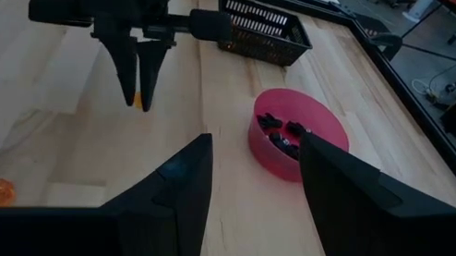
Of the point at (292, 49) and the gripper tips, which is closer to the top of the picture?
The point at (292, 49).
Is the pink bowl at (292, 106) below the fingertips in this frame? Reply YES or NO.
NO.
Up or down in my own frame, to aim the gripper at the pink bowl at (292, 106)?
Down.
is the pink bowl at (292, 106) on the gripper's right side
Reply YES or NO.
YES.
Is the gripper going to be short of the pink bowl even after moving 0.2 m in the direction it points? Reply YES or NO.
YES.
